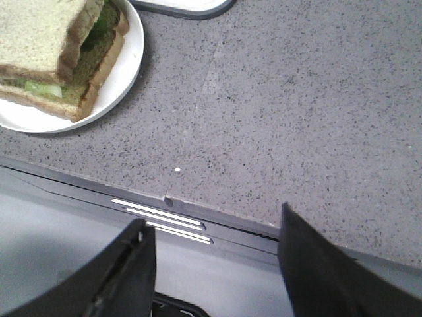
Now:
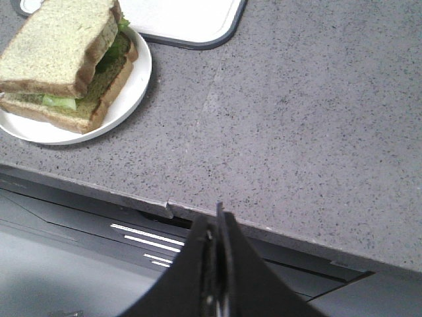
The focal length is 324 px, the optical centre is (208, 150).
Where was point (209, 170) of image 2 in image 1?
[209, 161]
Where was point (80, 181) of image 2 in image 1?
[72, 172]
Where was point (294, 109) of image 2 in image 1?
[302, 92]
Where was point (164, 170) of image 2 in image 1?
[161, 160]
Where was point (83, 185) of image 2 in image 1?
[76, 176]
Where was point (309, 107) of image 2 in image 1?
[319, 89]
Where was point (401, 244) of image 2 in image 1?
[410, 242]
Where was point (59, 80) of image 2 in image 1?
[39, 66]
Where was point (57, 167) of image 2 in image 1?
[48, 157]
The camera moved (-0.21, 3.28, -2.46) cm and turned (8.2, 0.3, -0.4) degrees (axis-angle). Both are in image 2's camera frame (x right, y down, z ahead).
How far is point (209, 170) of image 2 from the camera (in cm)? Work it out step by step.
Same point in image 1: (209, 161)
Lens distortion: small
Corrected for the turn = (209, 161) rotated by (-8.2, -0.3, 0.4) degrees = (207, 208)
Disparity in y = 208 − 170 = 38 px
Pixels from centre = 208 − 150 = 58 px
Depth = (focal length × move down − pixels from centre × move ahead) / disparity = (324 × 3.28 − 58 × (-2.46)) / 38 = (1062.72 − (-142.68)) / 38 = 1205.4 / 38 = 31.7 cm
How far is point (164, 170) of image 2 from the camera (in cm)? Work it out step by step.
Same point in image 1: (161, 160)
Lens distortion: small
Corrected for the turn = (161, 160) rotated by (-8.2, -0.3, 0.4) degrees = (158, 207)
Disparity in y = 207 − 170 = 37 px
Pixels from centre = 207 − 150 = 57 px
Depth = (focal length × move down − pixels from centre × move ahead) / disparity = (324 × 3.28 − 57 × (-2.46)) / 37 = (1062.72 − (-140.22)) / 37 = 1202.94 / 37 = 32.5 cm
